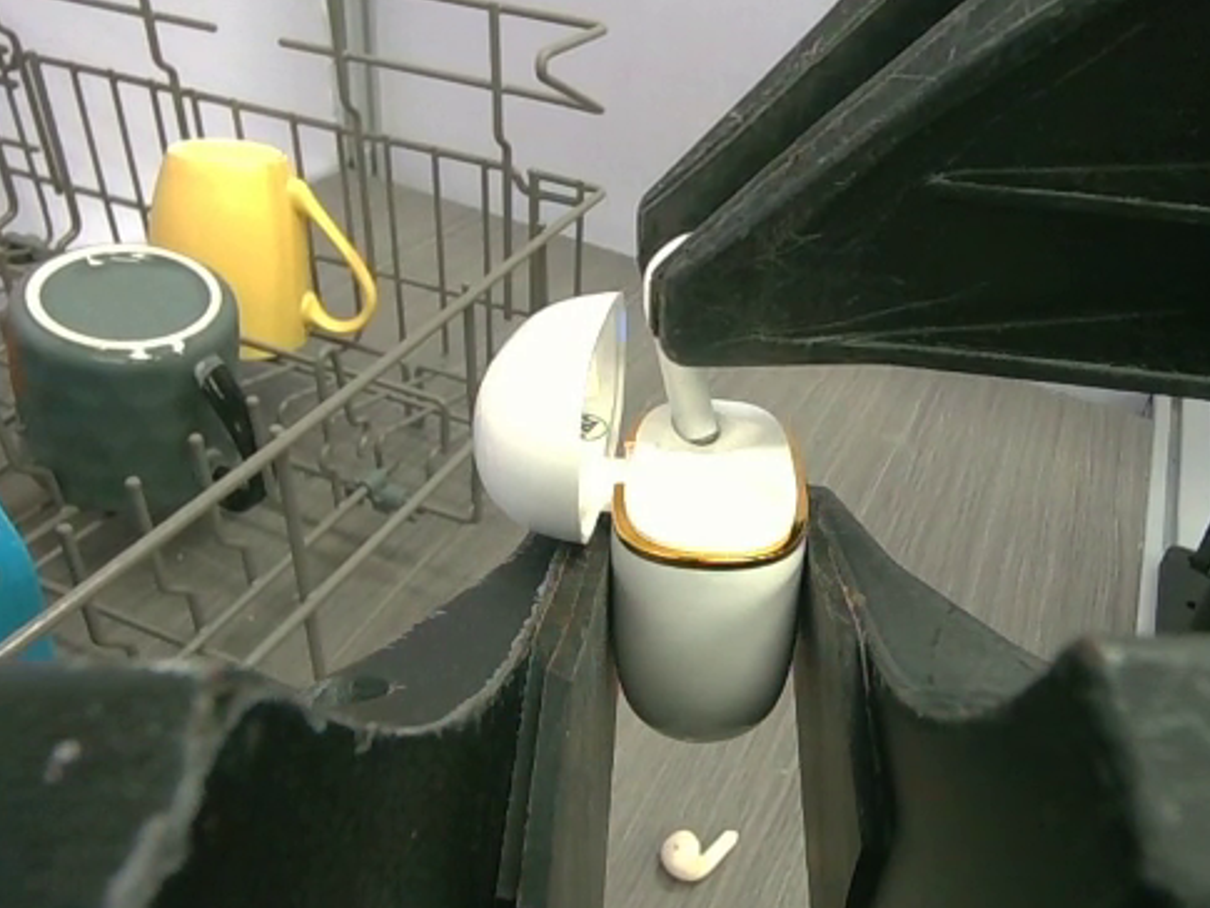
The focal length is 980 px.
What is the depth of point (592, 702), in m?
0.10
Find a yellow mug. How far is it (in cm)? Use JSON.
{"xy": [230, 208], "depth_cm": 48.5}
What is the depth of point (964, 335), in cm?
12.7
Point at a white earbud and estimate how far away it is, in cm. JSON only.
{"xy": [684, 856], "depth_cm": 35.5}
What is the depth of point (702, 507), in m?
0.11
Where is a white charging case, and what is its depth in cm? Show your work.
Position in the image: (707, 517)
Endpoints: (537, 316), (785, 684)
Size in pixels = √((785 - 537)² + (684 - 316)²) = 444 px
Real size ≈ 5.2 cm
Distance from the camera = focal length × real size / size in pixels = 980 × 5.2 / 444 = 11.5 cm
